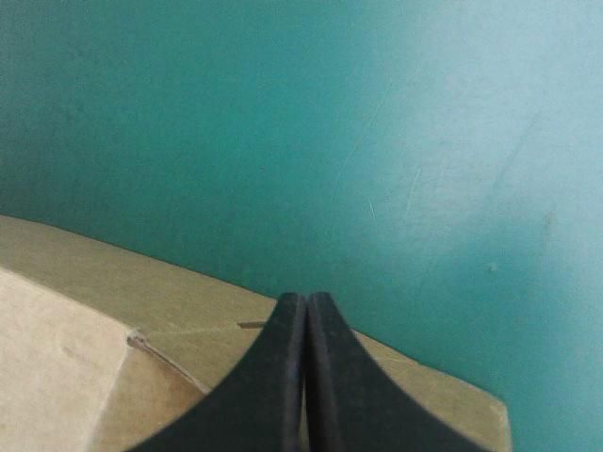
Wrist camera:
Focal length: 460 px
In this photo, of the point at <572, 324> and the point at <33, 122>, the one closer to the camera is the point at <572, 324>.
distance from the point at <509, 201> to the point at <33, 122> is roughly 38.2 centimeters
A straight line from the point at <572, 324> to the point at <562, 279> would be 2.3 centimeters long.
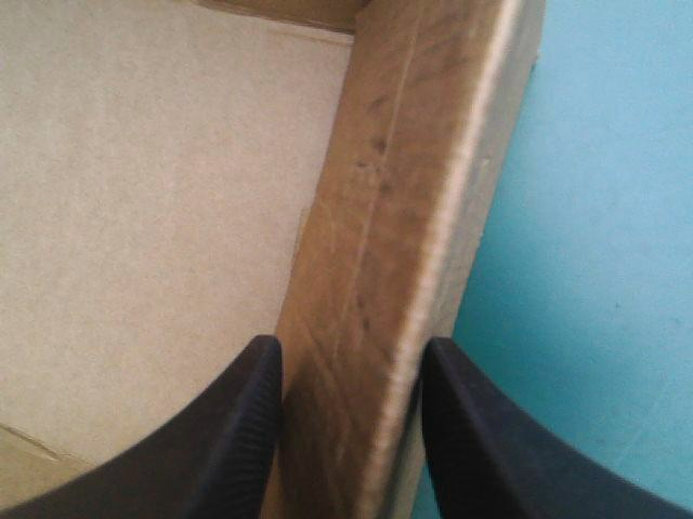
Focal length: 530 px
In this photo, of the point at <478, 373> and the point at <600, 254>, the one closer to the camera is the point at <478, 373>.
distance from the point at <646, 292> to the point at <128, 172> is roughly 17.2 centimeters
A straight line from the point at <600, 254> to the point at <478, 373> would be 7.8 centimeters long.
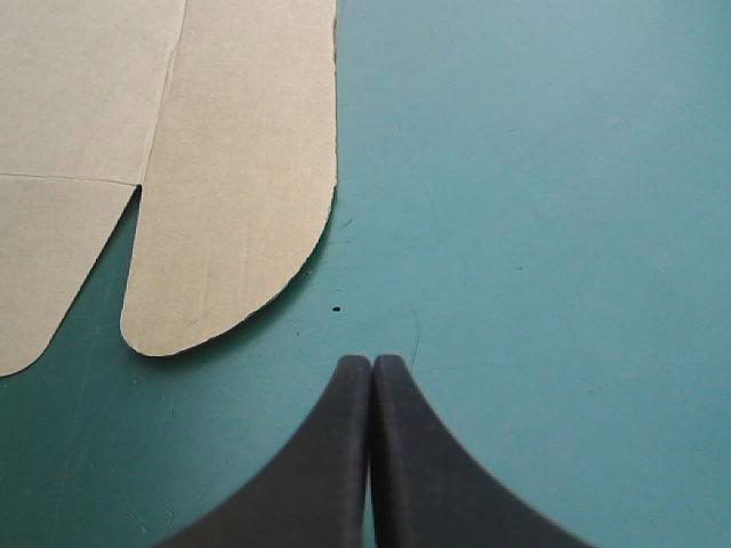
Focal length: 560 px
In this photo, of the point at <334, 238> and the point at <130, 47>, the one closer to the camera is the point at <334, 238>.
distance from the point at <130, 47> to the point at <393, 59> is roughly 15.8 centimeters
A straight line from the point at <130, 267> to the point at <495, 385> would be 17.6 centimeters long.
